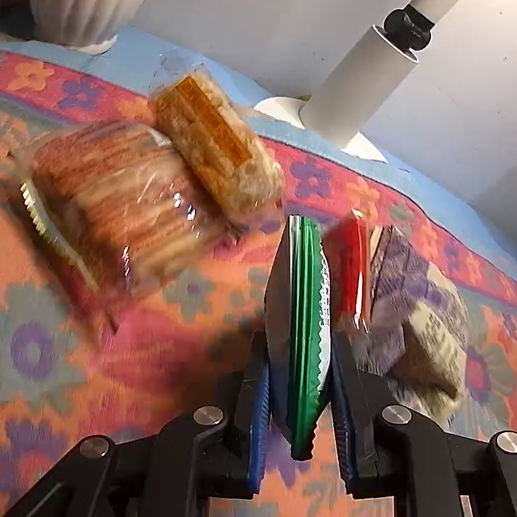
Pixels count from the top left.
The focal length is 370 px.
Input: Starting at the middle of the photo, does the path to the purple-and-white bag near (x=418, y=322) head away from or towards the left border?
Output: away from
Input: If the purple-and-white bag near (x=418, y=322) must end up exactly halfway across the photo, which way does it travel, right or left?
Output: left
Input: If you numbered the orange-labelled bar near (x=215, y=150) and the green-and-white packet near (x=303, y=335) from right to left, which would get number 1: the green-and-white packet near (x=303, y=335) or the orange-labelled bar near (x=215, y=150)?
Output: the green-and-white packet
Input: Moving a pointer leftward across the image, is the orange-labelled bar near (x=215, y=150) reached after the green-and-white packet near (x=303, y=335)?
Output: yes
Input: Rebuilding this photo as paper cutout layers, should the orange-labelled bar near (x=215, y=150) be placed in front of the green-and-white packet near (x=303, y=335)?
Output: no
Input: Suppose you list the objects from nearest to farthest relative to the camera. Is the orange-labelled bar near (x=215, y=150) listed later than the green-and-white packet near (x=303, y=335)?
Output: yes
